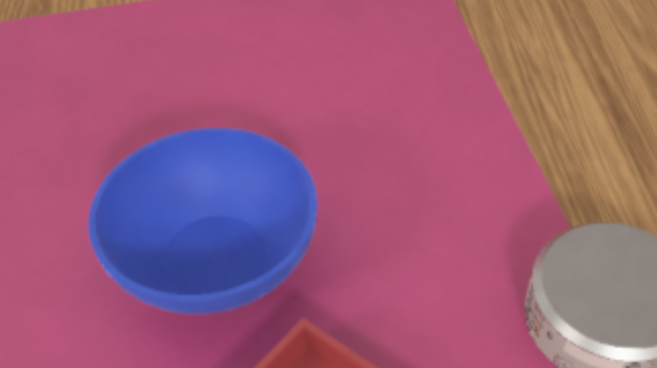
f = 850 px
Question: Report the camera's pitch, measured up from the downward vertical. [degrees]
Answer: 42°.

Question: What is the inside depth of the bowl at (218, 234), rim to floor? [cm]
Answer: 4.1 centimeters.

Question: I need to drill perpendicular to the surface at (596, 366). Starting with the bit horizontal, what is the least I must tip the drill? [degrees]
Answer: 0°.

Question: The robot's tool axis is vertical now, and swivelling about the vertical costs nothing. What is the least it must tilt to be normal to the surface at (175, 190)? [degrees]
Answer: 48°.

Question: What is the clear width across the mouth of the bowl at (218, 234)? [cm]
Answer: 11.1 centimeters.

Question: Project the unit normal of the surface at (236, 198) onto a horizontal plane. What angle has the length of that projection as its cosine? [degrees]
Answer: 50°.

